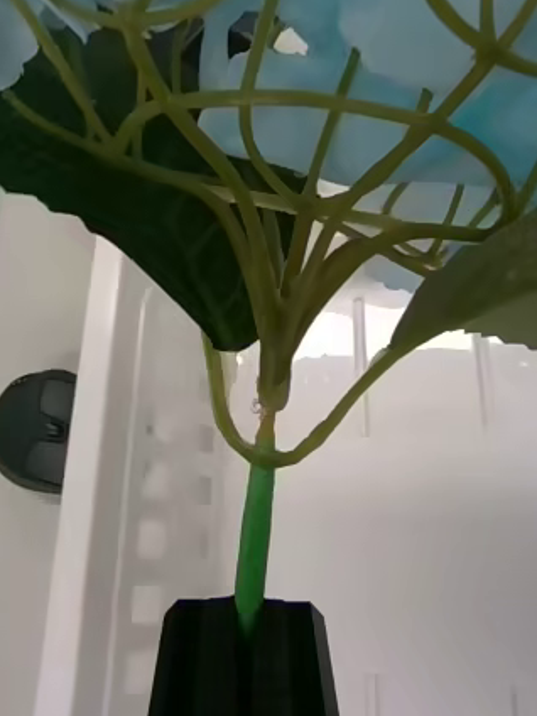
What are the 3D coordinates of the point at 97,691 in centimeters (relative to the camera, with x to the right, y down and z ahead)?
(-6.4, 12.3, 25.7)

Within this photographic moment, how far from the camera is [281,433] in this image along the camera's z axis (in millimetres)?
356

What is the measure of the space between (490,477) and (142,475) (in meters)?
0.16

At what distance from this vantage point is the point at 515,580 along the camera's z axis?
0.30 m

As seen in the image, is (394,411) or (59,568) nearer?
(59,568)

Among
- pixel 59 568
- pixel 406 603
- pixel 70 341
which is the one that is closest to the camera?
pixel 59 568

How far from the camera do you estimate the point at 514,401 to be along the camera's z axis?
12.64 inches

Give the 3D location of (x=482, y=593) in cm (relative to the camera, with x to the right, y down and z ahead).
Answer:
(9.4, 10.3, 30.4)

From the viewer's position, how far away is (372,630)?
316mm

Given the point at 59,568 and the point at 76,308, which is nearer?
the point at 59,568

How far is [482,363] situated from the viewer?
33.1 centimetres

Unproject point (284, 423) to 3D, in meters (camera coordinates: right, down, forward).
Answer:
(0.008, 0.034, 0.358)

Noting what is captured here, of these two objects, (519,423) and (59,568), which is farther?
(519,423)

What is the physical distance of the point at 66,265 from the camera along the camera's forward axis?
1.493ft

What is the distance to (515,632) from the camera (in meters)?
0.30

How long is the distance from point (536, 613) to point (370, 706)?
0.272 feet

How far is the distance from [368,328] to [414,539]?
0.353ft

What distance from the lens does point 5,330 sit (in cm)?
45.7

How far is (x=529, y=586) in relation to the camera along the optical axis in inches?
11.74

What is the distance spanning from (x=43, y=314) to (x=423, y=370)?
0.26 m

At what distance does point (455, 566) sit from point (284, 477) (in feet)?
0.30

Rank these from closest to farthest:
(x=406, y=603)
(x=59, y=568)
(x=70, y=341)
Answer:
(x=59, y=568), (x=406, y=603), (x=70, y=341)

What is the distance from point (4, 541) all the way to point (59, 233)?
0.687ft
